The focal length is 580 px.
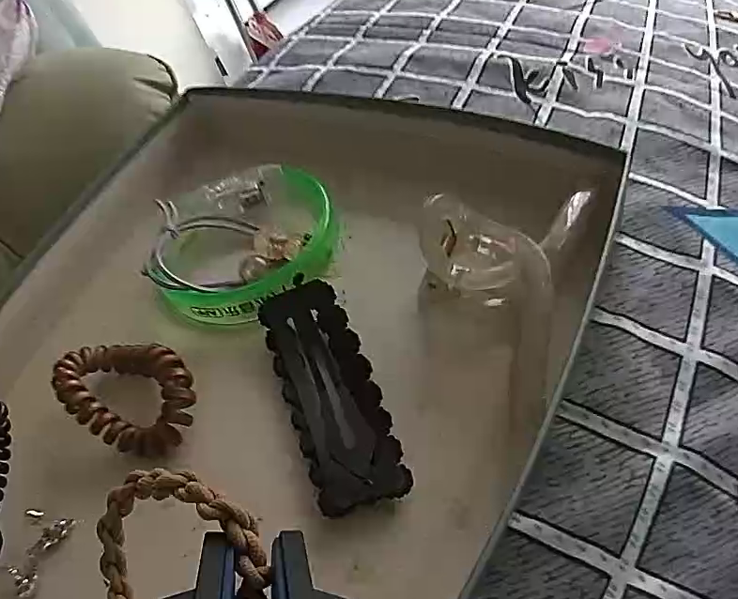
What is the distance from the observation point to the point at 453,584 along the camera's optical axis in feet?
0.466

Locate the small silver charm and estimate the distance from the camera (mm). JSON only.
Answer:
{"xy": [43, 545], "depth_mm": 163}

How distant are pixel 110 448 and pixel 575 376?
160 mm

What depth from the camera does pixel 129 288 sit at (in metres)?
0.233

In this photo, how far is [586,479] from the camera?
15.7 centimetres

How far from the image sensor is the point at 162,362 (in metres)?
0.181

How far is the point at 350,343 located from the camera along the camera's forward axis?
186mm

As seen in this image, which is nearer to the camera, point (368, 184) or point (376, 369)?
point (376, 369)

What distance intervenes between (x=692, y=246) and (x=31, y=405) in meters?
0.271

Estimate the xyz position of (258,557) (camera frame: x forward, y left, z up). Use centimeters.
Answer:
(10.9, 2.2, -5.3)

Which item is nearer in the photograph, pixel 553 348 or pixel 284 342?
pixel 553 348

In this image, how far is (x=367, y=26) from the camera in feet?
1.148

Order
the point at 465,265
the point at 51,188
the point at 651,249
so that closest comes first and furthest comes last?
the point at 465,265 → the point at 651,249 → the point at 51,188

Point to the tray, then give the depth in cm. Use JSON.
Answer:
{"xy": [469, 438], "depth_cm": 16.8}

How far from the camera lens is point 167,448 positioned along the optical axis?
0.178m

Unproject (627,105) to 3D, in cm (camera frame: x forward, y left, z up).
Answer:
(26.0, -13.3, 10.1)

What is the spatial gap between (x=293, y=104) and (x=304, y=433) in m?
0.151

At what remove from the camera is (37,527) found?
0.553 feet

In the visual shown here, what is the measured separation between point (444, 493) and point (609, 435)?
0.183ft
